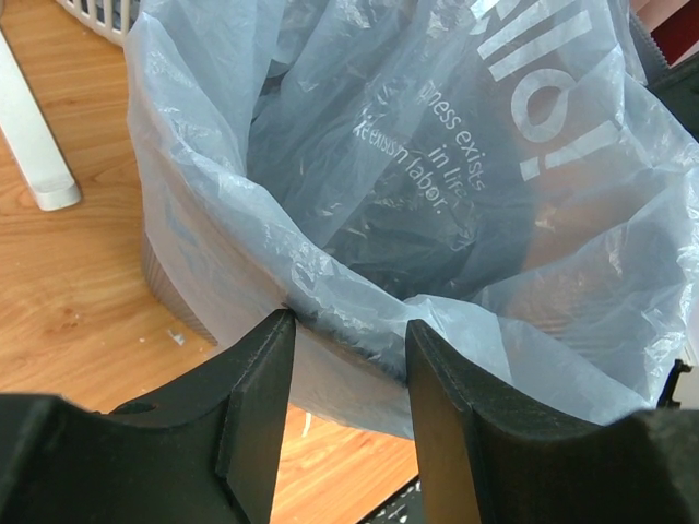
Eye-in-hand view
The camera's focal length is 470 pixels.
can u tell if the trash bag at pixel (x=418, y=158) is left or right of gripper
right
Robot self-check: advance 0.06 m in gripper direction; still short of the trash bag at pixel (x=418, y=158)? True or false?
true
